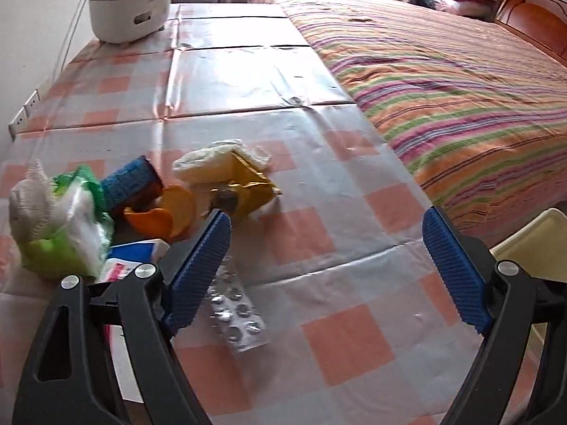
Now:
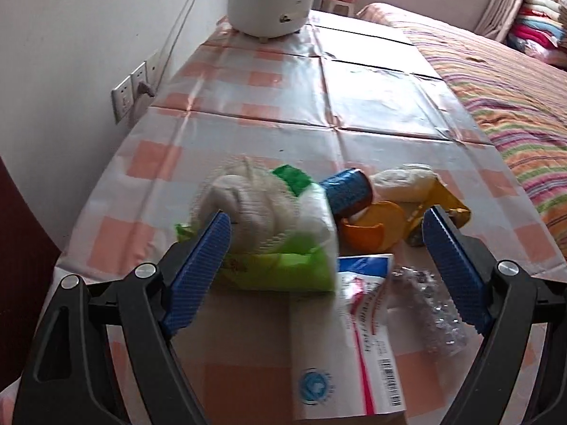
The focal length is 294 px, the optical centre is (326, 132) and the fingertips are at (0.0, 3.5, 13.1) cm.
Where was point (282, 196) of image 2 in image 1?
[52, 191]
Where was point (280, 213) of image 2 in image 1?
[49, 206]
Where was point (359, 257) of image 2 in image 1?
[134, 243]
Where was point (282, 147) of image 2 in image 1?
[110, 147]
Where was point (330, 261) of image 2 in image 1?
[78, 246]
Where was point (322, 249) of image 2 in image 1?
[61, 234]
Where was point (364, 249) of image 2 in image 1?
[150, 234]
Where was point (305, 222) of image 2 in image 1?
[57, 212]
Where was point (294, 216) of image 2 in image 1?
[52, 208]
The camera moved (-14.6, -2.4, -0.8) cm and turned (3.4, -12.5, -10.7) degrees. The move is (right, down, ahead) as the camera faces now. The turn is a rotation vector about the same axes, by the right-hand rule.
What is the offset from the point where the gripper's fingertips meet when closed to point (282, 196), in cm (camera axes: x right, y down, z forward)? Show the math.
In image 1: (52, 191)
Lens distortion: too large to triangulate
Estimated depth ≈ 18.0 cm
Right of the camera = (x - centre x) * depth / focal length = (282 - 326) * 18.0 / 294 = -2.7 cm
Down from the camera = (y - centre y) * depth / focal length = (196 - 132) * 18.0 / 294 = 3.9 cm
Offset = (right, down, depth) - fingertips = (-2.7, 3.9, 18.0) - (0.0, 3.5, 13.1) = (-2.7, 0.4, 4.9) cm
If I closed now, would that point be between the fingertips? no
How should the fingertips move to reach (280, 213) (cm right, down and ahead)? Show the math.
In image 1: (49, 206)
Lens distortion: too large to triangulate
Estimated depth ≈ 17.2 cm
Right of the camera ≈ -2.8 cm
Down from the camera ≈ 5.0 cm
Offset = (right, down, depth) - fingertips = (-2.8, 5.0, 17.2) - (0.0, 3.5, 13.1) = (-2.8, 1.5, 4.1) cm
If I closed now, would that point be between the fingertips? no
